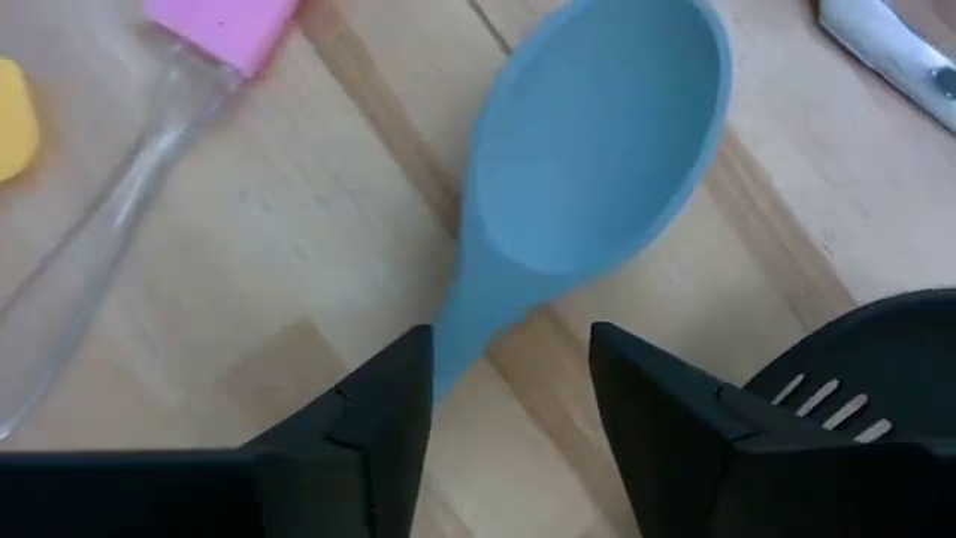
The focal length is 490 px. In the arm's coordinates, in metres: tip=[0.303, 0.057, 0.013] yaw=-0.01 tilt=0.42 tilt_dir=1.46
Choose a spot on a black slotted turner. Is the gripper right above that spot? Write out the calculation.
Black slotted turner: at (852, 389)
Where the gripper would land: (511, 338)
Error right in the picture ≈ 0.078 m
Error up in the picture ≈ -0.010 m
Picture right, in the arm's axes = (cos(yaw), sin(yaw)) = (cos(-0.01), sin(-0.01)) = (1.000, -0.010)
Picture up, in the arm's axes = (-sin(yaw), cos(yaw)) = (0.010, 1.000)
Move = error right · picture right + error up · picture up = 0.078 · (1.000, -0.010) + (-0.010) · (0.010, 1.000) = (0.078, -0.011) m
Goal = tip + move = (0.303, 0.057) + (0.078, -0.011) = (0.381, 0.046) m
Distance to move = √(0.078² + (-0.011)²) = 0.079 m
Lined up (within 0.02 m)? 0.079 ≥ 0.02, so no
